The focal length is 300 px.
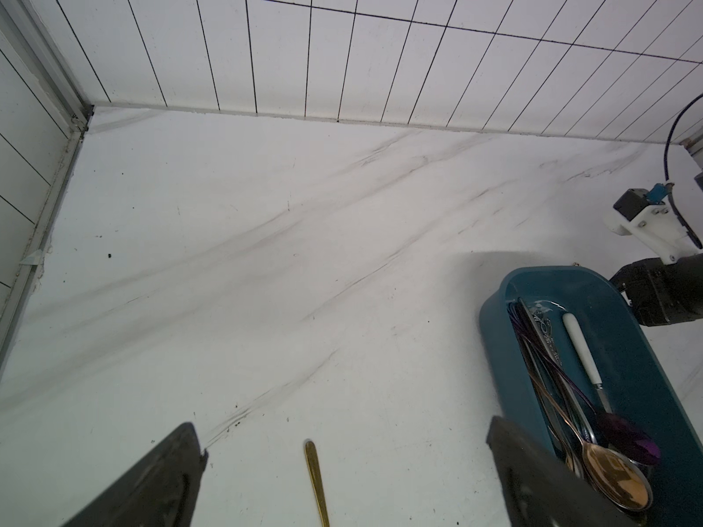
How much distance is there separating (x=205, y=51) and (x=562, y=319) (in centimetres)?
56.7

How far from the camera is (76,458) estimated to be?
233mm

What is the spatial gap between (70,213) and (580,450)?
0.600 meters

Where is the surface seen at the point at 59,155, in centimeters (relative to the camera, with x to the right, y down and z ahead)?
(-38.9, -13.5, 37.3)

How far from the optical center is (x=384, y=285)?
1.202 feet

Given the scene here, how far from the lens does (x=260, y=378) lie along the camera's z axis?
291mm

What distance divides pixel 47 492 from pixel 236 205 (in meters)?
0.297

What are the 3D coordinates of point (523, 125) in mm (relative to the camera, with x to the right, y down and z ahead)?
(324, -245, 577)

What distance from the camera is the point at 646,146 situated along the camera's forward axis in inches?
25.27

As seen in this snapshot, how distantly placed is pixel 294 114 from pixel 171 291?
1.058 ft

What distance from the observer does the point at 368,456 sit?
284 millimetres

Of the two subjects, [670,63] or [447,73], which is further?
[670,63]

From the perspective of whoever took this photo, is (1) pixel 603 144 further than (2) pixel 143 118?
Yes

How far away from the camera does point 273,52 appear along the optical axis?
40.1cm

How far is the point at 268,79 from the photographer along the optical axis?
0.427 m

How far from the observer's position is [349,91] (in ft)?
1.515

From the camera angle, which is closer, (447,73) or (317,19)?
(317,19)

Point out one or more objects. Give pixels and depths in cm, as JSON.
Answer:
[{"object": "storage box", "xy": [641, 365], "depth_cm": 32.3}]
